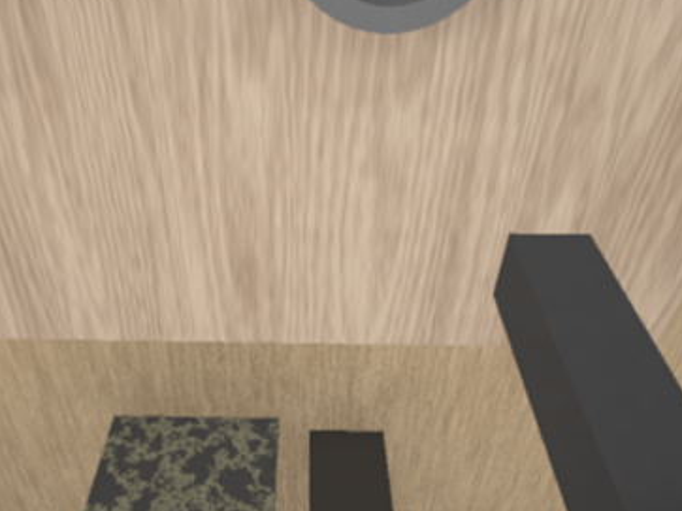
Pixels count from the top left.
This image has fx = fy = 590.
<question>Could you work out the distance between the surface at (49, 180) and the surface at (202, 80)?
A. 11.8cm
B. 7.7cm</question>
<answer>A. 11.8cm</answer>
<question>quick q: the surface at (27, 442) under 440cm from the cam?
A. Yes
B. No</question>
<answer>A. Yes</answer>
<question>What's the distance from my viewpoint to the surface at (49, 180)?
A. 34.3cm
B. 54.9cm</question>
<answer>A. 34.3cm</answer>
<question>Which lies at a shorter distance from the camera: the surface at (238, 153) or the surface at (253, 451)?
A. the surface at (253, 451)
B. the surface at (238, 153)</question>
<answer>B. the surface at (238, 153)</answer>
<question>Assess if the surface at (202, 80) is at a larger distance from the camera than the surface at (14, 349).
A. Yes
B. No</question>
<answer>B. No</answer>
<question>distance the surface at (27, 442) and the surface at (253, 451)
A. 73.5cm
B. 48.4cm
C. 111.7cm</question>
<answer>A. 73.5cm</answer>
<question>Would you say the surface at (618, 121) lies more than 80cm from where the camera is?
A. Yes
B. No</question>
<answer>B. No</answer>
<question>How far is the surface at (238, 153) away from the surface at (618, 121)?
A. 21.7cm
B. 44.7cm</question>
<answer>A. 21.7cm</answer>
